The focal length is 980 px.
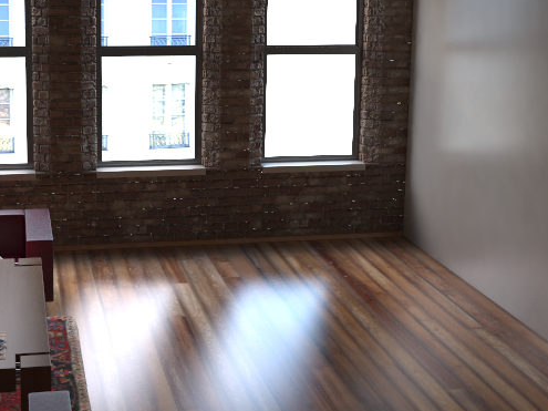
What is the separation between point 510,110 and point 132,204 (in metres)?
3.28

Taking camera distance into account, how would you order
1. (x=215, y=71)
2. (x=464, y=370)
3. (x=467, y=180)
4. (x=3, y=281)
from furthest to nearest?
(x=215, y=71) → (x=467, y=180) → (x=464, y=370) → (x=3, y=281)

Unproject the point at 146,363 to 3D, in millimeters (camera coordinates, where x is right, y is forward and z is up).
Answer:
(-800, 6220, -987)

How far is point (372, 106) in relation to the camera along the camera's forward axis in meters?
8.87

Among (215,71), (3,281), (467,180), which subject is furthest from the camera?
(215,71)

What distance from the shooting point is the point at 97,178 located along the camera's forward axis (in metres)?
8.34

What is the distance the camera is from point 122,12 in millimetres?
8230

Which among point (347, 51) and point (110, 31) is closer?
point (110, 31)

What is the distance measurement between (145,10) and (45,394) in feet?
15.2

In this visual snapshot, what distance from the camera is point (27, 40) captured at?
26.5 feet

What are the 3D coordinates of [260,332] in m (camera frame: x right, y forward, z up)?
(-0.10, 6.79, -0.86)

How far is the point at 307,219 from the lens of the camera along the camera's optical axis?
8.93m

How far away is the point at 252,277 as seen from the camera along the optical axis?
25.9 feet

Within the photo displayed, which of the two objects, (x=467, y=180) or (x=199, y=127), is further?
(x=199, y=127)

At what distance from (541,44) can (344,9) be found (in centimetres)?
245

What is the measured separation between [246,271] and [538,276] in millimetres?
2302

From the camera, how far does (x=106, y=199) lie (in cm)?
841

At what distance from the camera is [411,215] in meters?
9.00

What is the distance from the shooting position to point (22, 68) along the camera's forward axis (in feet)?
26.6

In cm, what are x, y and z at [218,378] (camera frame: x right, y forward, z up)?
(-34, 606, -104)

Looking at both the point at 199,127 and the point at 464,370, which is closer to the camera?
the point at 464,370

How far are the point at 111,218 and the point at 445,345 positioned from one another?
3.18 meters

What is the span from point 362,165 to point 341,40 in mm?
1142
